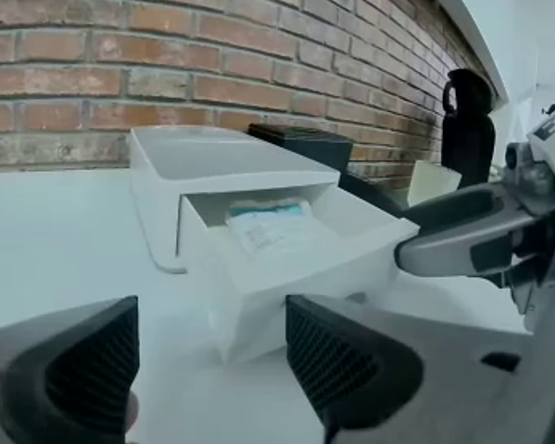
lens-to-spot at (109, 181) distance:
31.0 centimeters
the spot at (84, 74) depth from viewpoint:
25.3 centimeters
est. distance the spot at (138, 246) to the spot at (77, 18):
37.2 centimeters
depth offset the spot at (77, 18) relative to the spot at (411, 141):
-75.0 centimeters
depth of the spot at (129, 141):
35.1 centimeters
